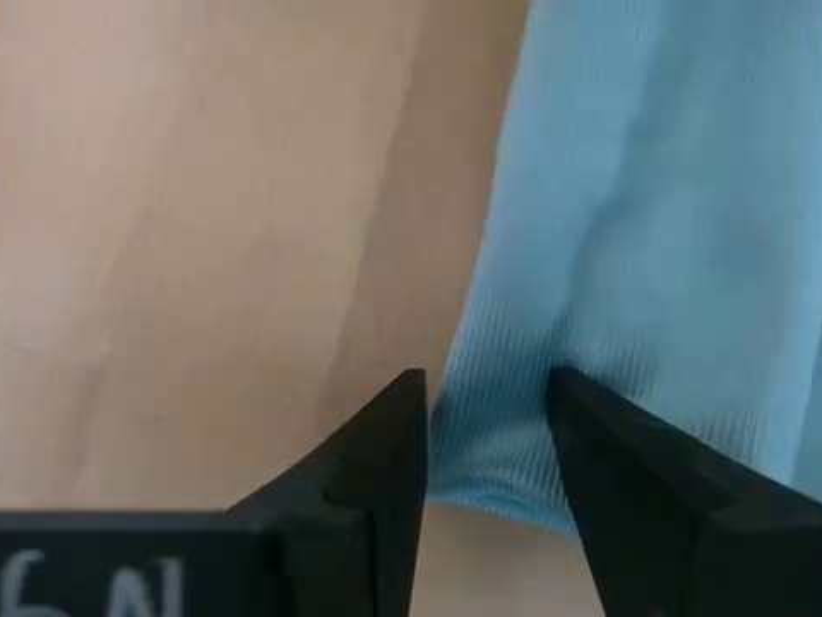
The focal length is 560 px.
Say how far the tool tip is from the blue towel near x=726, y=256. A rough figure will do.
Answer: approximately 0.05 m
